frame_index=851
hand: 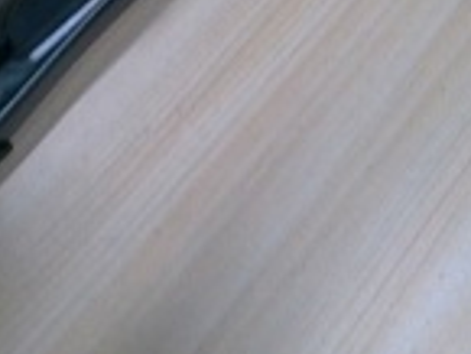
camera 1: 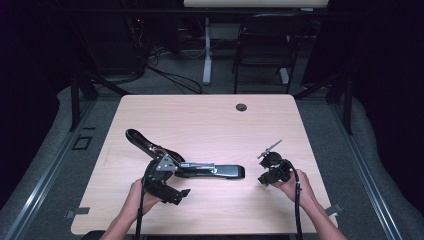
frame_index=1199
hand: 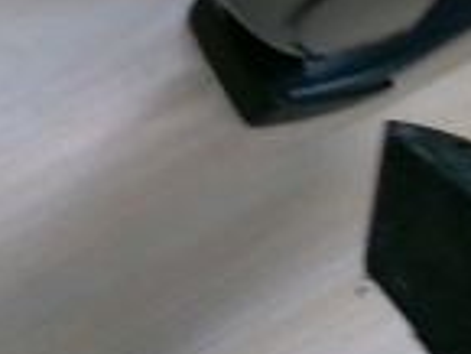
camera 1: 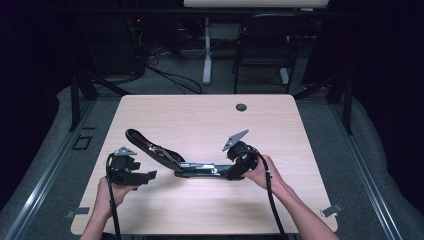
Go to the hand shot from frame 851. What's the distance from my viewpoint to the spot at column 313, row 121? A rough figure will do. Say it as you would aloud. twenty-one centimetres
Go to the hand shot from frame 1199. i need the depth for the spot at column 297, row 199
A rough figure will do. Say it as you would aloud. twenty-one centimetres
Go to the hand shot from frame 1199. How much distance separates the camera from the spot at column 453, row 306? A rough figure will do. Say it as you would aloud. nine centimetres
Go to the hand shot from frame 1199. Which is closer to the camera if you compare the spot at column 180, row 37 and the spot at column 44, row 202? the spot at column 44, row 202
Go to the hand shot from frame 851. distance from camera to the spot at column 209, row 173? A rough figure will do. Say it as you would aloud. nineteen centimetres
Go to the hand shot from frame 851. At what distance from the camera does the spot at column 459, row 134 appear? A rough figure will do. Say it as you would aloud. twenty-one centimetres
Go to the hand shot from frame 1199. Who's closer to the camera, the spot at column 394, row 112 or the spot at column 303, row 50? the spot at column 303, row 50
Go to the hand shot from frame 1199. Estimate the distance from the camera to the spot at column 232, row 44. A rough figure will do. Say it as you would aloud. twenty-one centimetres
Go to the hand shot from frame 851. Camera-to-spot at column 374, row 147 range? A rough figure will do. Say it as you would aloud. twenty-one centimetres
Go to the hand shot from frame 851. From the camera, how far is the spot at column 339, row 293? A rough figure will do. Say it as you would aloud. nineteen centimetres
